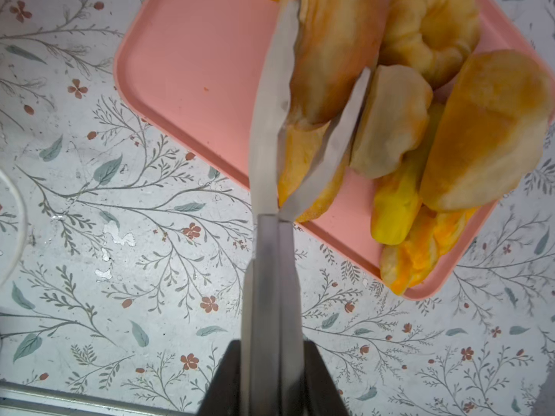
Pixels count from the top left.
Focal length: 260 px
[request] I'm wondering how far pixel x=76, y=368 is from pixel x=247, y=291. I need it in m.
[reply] about 0.284 meters
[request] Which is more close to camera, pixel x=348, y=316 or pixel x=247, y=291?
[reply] pixel x=247, y=291
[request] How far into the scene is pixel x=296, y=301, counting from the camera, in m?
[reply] about 0.081 meters
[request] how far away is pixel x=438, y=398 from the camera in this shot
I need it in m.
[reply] about 0.336 meters
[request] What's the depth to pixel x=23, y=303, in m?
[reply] about 0.233 meters
